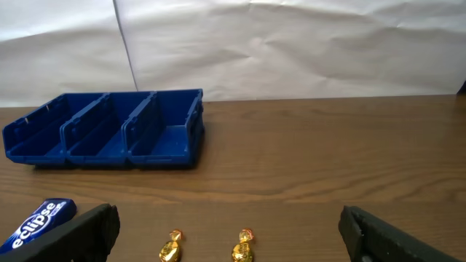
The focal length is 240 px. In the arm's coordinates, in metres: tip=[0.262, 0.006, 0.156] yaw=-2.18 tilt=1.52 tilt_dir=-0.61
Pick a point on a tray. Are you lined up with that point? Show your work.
Tray: pixel (194, 119)
Going straight down, the gripper lands: below the image
Error right in the image ~ -0.075 m
Error up in the image ~ 0.283 m
Image right, in the arm's axes = (cos(yaw), sin(yaw)) = (cos(-2.18), sin(-2.18)) = (-0.572, -0.820)
Image up, in the arm's axes = (-sin(yaw), cos(yaw)) = (0.820, -0.572)
Move = error right * image right + error up * image up = -0.075 * (-0.572, -0.820) + 0.283 * (0.820, -0.572) = (0.275, -0.100) m
Goal = tip + move = (0.262, 0.006) + (0.275, -0.100) = (0.537, -0.094) m
Distance to move = sqrt(0.275**2 + (-0.100)**2) = 0.293 m
Lined up (within 0.02 m)? 0.293 >= 0.02, so no
